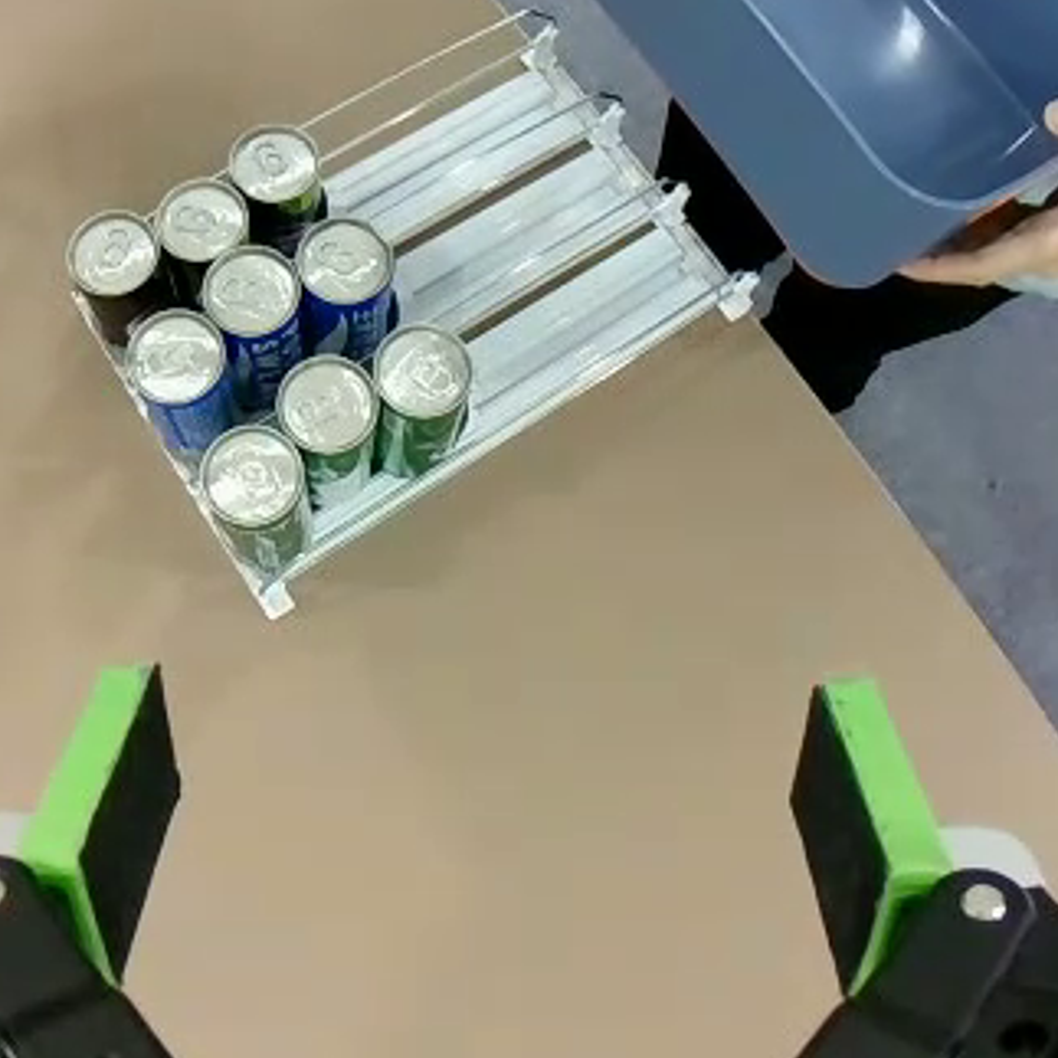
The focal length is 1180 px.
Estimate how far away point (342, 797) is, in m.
0.661
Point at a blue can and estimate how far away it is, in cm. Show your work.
Location: (181, 375)
Edges: (144, 405), (226, 364)
Apparent span = sqrt((226 - 144)**2 + (405 - 364)**2) = 92 px
True span ~ 4.7 cm
Distance from the camera = focal length * true span / apparent span = 1180 * 4.7 / 92 = 60.3 cm
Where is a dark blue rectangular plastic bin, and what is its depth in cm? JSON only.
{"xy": [856, 18], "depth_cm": 60.3}
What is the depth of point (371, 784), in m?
0.664
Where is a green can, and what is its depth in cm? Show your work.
Location: (420, 368)
Edges: (381, 402), (466, 402)
Apparent span = 466 - 381 = 85 px
True span ~ 4.3 cm
Distance from the camera = focal length * true span / apparent span = 1180 * 4.3 / 85 = 59.7 cm
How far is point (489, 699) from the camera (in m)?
0.687
